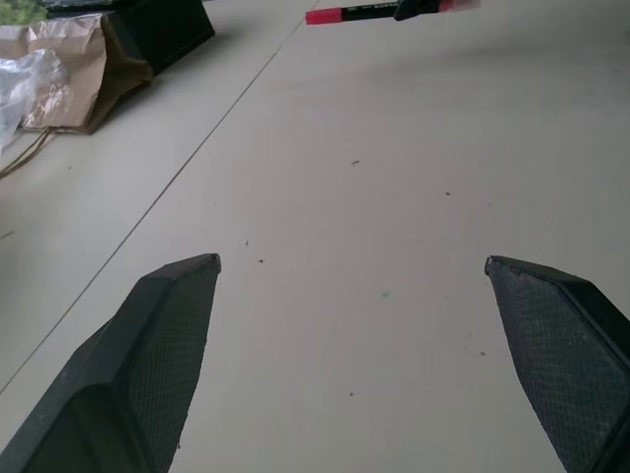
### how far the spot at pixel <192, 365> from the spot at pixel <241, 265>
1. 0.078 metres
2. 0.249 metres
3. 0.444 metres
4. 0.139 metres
4

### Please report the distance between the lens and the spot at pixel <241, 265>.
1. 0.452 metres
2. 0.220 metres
2

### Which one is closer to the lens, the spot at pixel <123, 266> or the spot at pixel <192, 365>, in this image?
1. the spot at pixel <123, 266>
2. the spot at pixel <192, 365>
2

